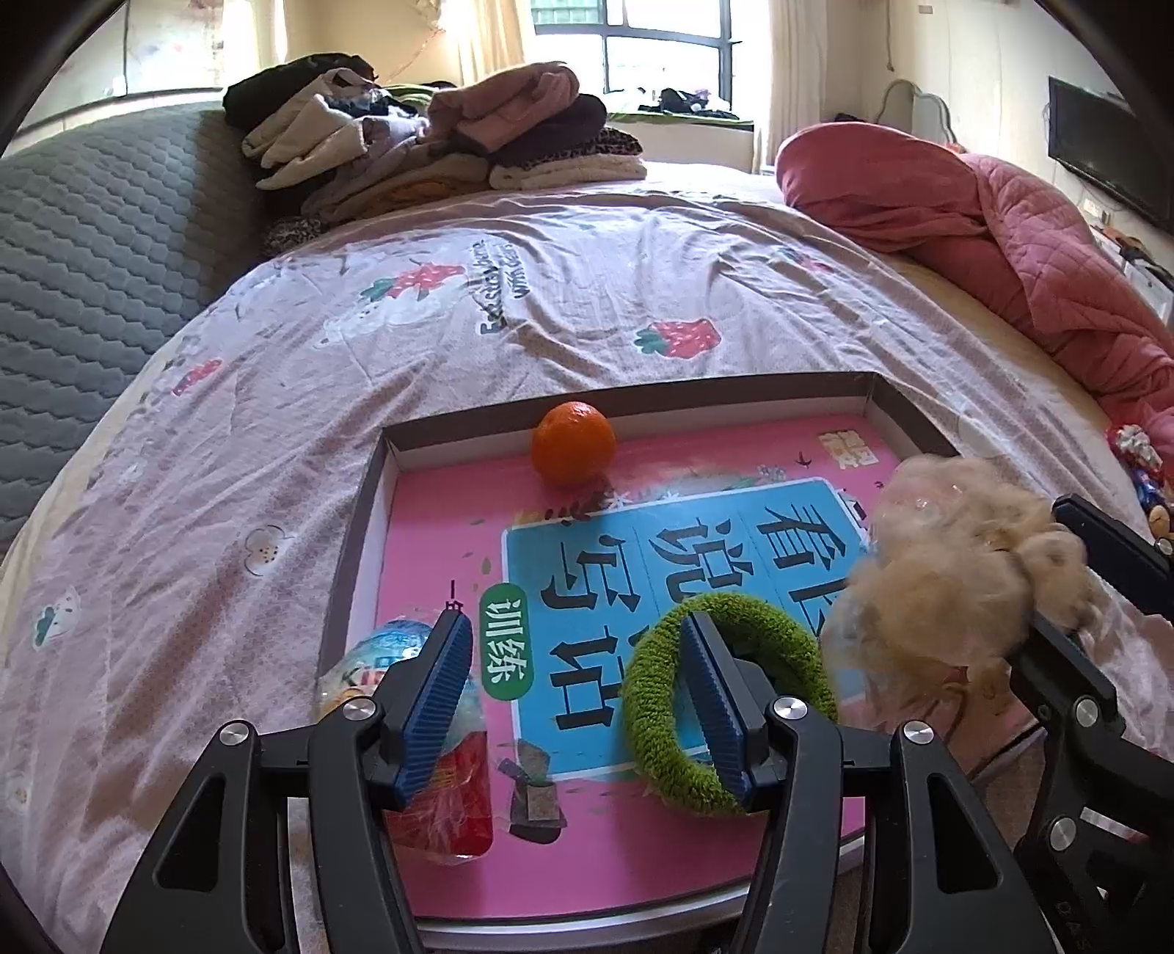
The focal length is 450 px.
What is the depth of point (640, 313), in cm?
35.0
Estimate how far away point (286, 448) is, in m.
0.252
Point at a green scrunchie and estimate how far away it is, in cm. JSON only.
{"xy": [756, 630], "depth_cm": 14.1}
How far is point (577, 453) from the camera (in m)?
0.201
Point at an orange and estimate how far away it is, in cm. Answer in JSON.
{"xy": [572, 445], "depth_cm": 20.1}
